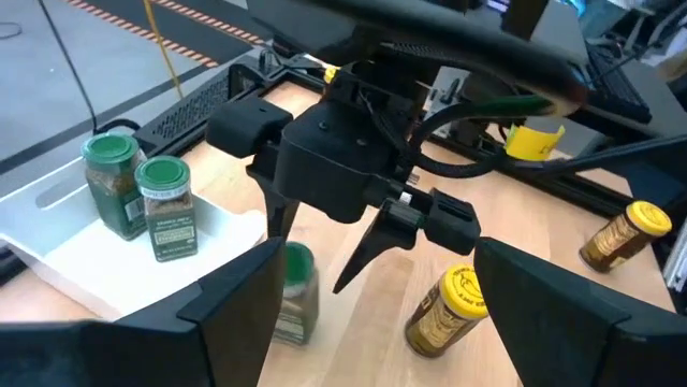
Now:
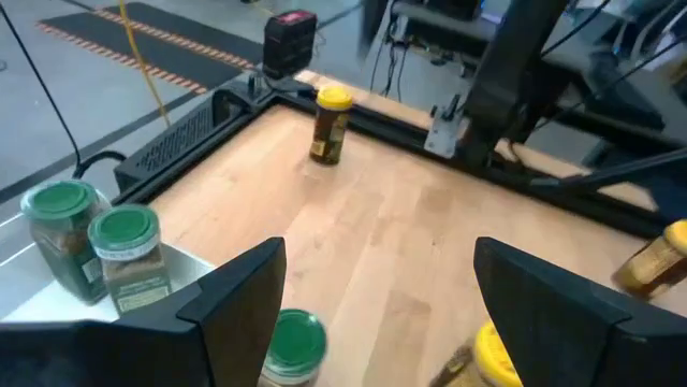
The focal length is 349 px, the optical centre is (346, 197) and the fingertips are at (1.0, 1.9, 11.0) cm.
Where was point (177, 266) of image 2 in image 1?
[202, 211]
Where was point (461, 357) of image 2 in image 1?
[431, 295]
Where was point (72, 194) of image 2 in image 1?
[120, 143]
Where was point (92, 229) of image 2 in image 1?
[138, 172]
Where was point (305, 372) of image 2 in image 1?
[301, 284]
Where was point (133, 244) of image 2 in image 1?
[171, 186]
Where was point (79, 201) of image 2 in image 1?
[127, 150]
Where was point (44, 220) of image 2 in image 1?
[99, 164]
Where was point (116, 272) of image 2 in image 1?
[155, 209]
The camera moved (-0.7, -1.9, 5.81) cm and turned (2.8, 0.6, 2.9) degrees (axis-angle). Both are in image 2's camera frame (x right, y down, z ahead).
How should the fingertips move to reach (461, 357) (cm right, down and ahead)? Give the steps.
Same point in image 1: (431, 295)
Lens distortion: small
Corrected for the turn = (431, 295) rotated by (-2.8, -0.6, -2.9) degrees = (434, 309)
Disparity in y = 309 − 357 = -48 px
Pixels from centre = 309 − 197 = 112 px
Depth = (focal length × move down − pixels from centre × move ahead) ÷ disparity = (349 × (-1.9) − 112 × 5.81) ÷ (-48) = (-663.1 − 650.72) ÷ (-48) = -1313.82 ÷ (-48) = 27.4 cm
Right of the camera = (x − centre x) × depth ÷ focal length = (461 − 346) × 27.4 ÷ 349 = 9.0 cm
Down from the camera = (y − centre y) × depth ÷ focal length = (357 − 197) × 27.4 ÷ 349 = 12.6 cm
From the fingertips = (right, down, depth) − fingertips = (9.0, 12.6, 27.4) − (1.0, 1.9, 11.0) = (8.0, 10.7, 16.4) cm
Between the fingers? no
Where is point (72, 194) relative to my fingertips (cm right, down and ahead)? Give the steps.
Same point in image 1: (120, 143)
Lens distortion: small
Corrected for the turn = (120, 143) rotated by (-2.8, -0.6, -2.9) degrees = (114, 172)
Disparity in x = 114 − 72 = 42 px
Pixels from centre = 114 − 346 = -232 px
Depth = (focal length × move right − pixels from centre × move ahead) ÷ disparity = (349 × (-0.7) − (-232) × 5.81) ÷ 42 = (-244.3 − (-1347.92)) ÷ 42 = 1103.62 ÷ 42 = 26.3 cm
Right of the camera ≈ -20.9 cm
Down from the camera ≈ -0.2 cm
From the fingertips = (right, down, depth) − fingertips = (-20.9, -0.2, 26.3) − (1.0, 1.9, 11.0) = (-21.9, -2.1, 15.3) cm
Between the fingers? no
